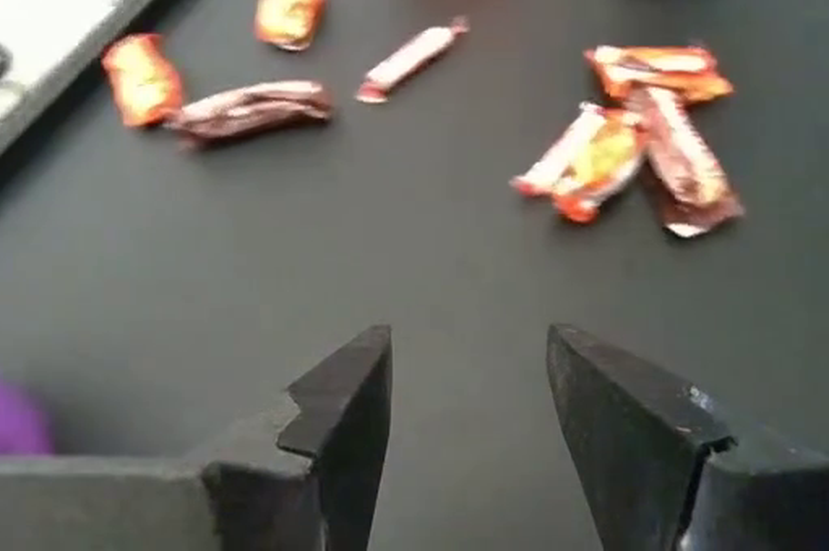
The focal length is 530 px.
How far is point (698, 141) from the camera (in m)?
0.282
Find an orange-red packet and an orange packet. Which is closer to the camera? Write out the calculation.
Orange-red packet: pixel (672, 67), depth ≈ 31.4 cm
Orange packet: pixel (140, 70), depth ≈ 34.8 cm
Compare the depths: 31.4 < 34.8
Closer: orange-red packet
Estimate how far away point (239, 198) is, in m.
0.314
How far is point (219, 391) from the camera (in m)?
0.257
